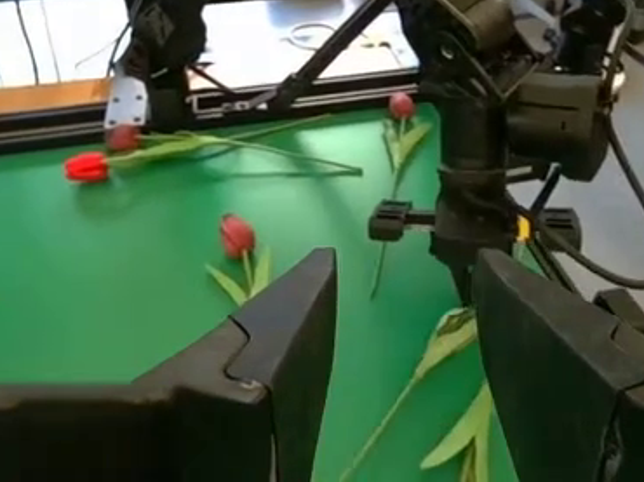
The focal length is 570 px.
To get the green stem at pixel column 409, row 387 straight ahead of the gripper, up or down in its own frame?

down

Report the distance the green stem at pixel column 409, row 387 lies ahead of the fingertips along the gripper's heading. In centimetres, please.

28.5 centimetres

